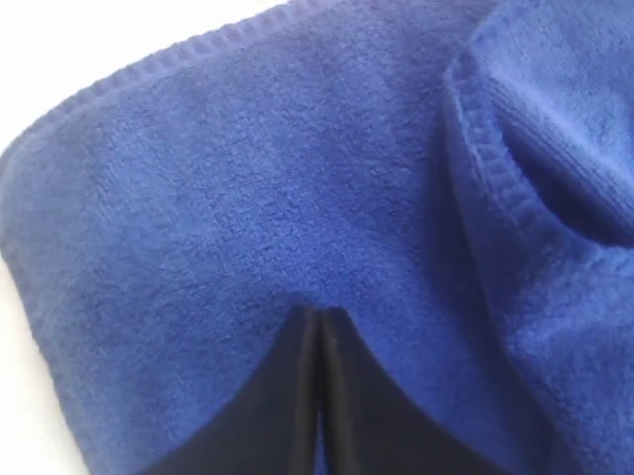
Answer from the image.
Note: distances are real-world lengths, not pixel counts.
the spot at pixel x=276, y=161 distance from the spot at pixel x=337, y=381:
7.3 centimeters
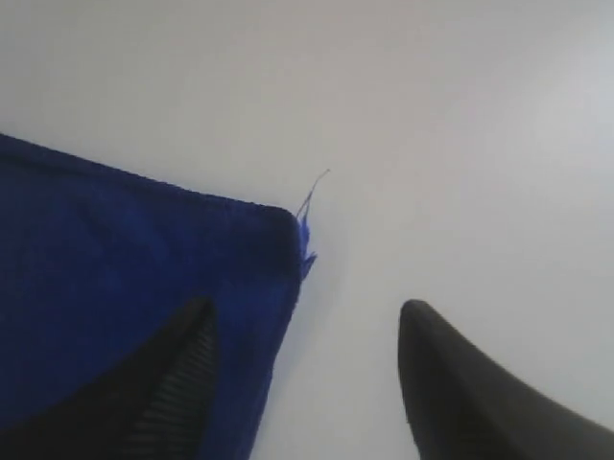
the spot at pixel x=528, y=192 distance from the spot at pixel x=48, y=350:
23.1 centimeters
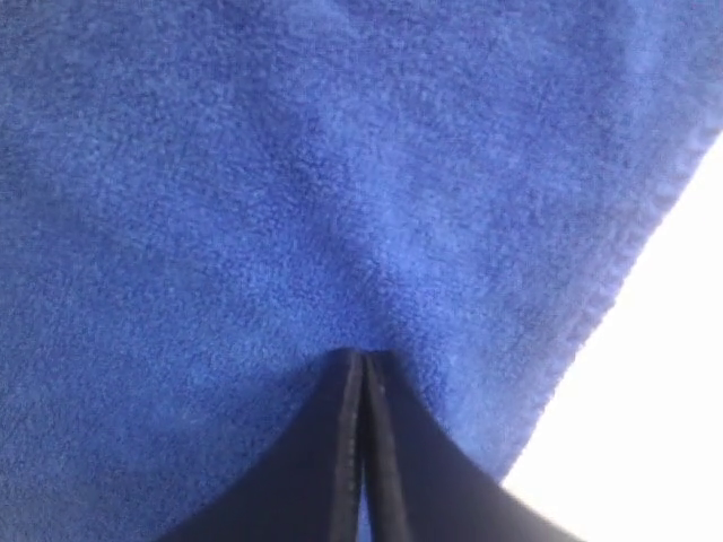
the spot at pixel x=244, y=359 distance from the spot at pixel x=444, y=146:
6.0 centimeters
